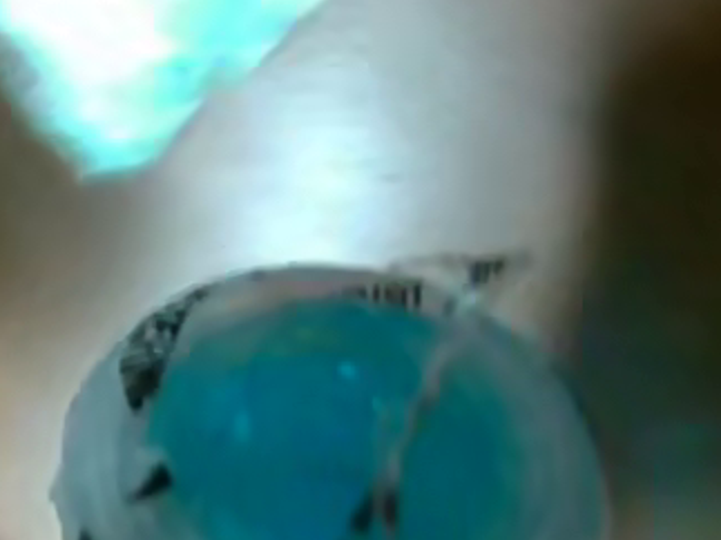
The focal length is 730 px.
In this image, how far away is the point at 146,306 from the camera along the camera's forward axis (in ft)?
0.686

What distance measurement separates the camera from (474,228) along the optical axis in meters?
0.159

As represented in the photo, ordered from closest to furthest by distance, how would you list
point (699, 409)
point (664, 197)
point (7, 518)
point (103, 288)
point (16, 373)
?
point (664, 197)
point (699, 409)
point (103, 288)
point (16, 373)
point (7, 518)

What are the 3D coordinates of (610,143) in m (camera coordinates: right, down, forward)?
(0.046, -0.024, 0.140)

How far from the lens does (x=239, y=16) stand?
12.9 cm

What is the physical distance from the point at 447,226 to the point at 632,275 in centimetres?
3.8

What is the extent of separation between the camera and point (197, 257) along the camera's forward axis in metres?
0.192

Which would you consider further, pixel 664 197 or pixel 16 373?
pixel 16 373

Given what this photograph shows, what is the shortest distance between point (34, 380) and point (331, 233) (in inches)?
5.67

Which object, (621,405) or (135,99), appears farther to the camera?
(621,405)

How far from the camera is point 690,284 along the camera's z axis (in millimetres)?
148

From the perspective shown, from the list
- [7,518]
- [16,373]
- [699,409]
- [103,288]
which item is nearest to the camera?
[699,409]

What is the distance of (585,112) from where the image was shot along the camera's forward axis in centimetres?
13.8

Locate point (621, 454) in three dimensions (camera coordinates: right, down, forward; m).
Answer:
(0.060, 0.043, 0.176)

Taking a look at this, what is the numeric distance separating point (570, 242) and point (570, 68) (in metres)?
0.036

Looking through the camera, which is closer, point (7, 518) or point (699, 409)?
point (699, 409)

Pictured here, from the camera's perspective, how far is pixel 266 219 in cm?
17.7

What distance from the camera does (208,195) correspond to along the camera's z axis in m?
0.179

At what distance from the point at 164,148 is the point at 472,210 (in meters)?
0.077

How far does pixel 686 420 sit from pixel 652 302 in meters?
0.031

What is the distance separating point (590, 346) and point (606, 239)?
1.07 inches

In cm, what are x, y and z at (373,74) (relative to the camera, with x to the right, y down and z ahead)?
(0.2, -4.0, 14.8)

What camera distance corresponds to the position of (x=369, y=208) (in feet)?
0.541
